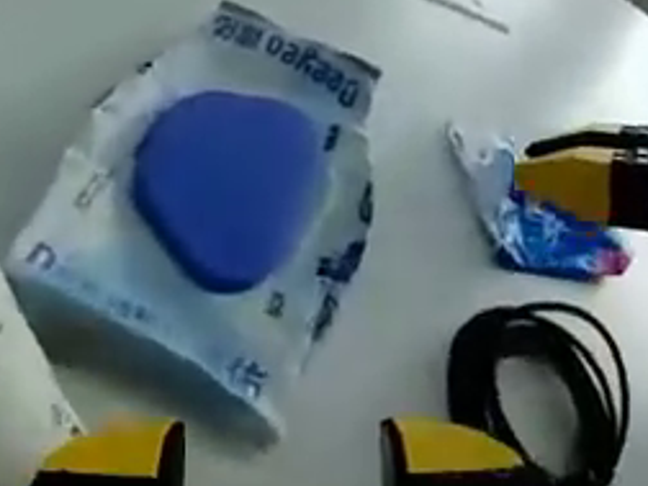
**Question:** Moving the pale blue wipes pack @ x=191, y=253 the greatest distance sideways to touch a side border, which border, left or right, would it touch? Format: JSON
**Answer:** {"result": "right"}

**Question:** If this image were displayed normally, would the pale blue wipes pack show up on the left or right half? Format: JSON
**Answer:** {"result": "left"}

